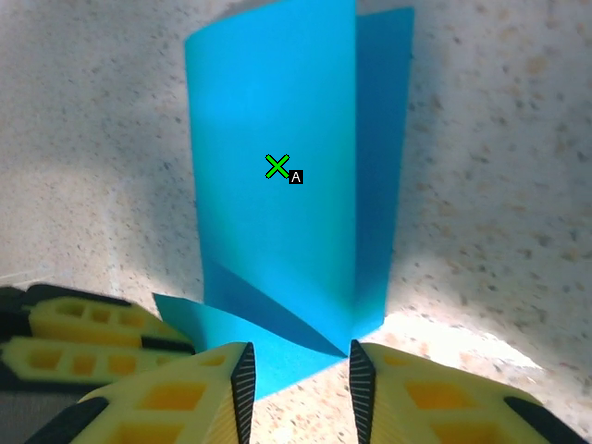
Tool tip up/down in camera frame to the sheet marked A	up
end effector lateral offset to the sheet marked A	9 mm left
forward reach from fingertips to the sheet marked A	62 mm
